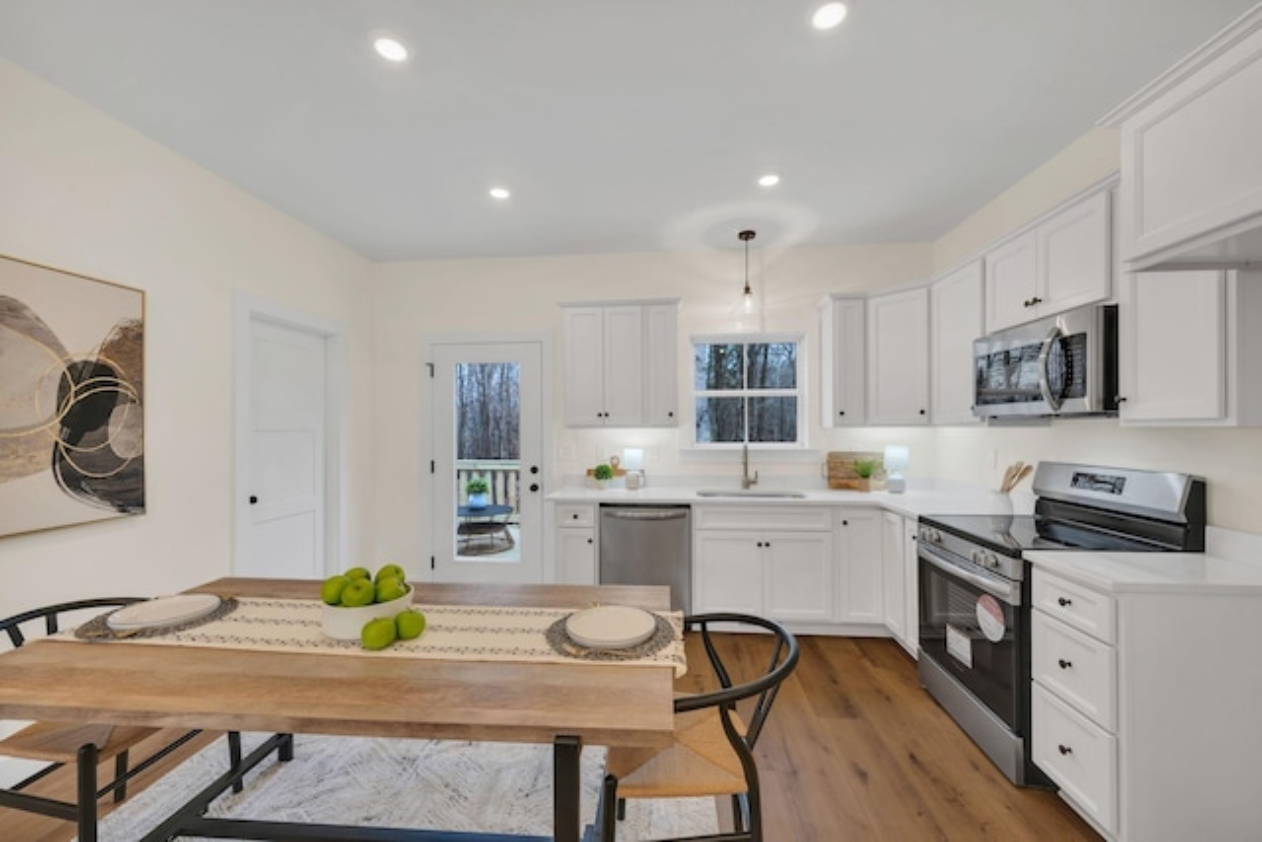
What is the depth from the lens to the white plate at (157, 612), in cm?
153.0
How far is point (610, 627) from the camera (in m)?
1.427
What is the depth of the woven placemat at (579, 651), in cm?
136.2
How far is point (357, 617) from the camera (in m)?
1.397
